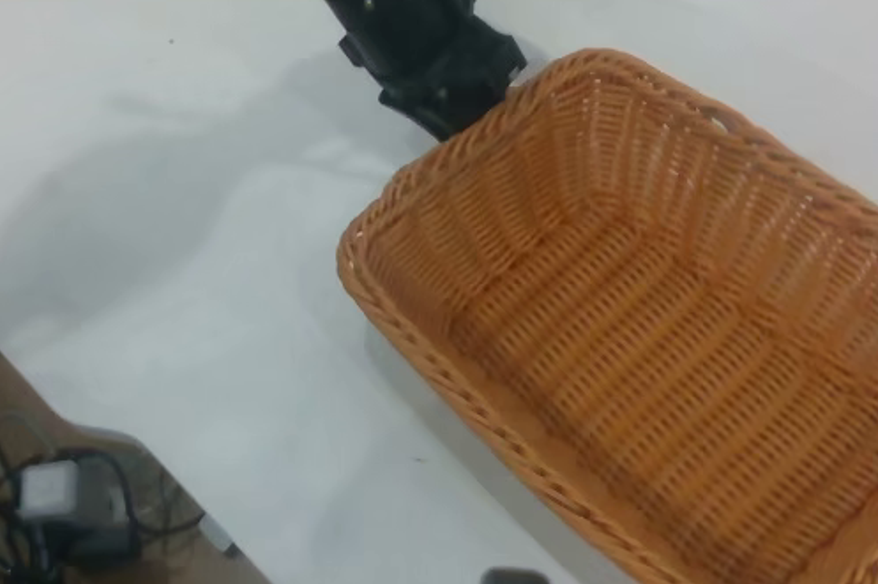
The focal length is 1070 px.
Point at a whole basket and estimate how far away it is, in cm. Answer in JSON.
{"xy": [666, 332], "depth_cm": 57.4}
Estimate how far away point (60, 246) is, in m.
0.700
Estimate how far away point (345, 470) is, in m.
0.587
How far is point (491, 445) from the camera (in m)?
0.486
